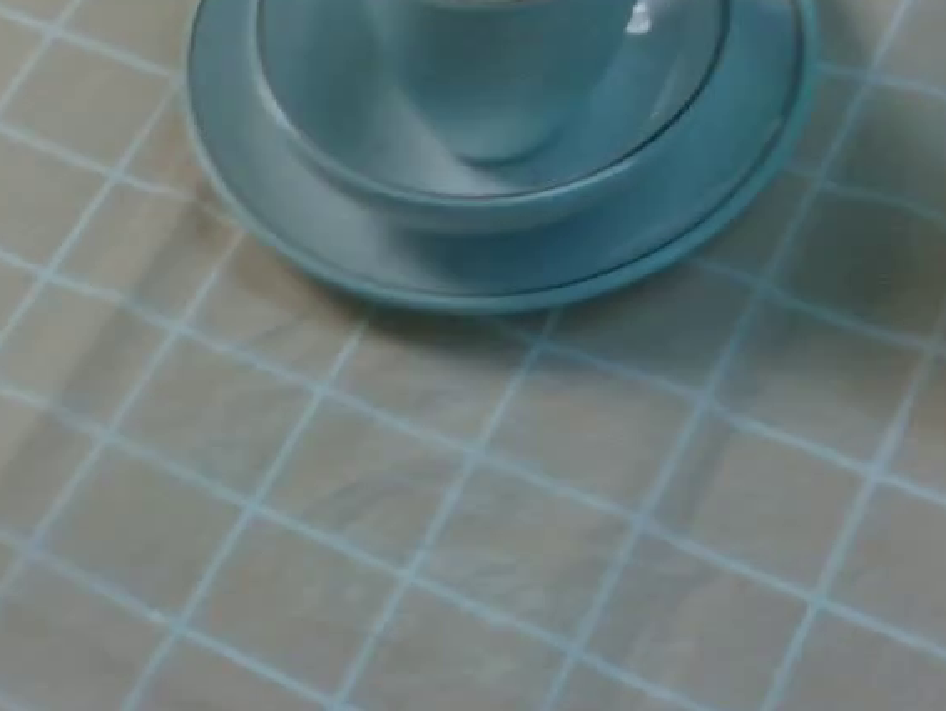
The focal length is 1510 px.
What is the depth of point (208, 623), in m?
0.40
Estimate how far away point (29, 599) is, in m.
0.41
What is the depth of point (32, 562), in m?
0.41
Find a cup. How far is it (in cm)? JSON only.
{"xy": [497, 59], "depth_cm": 37.5}
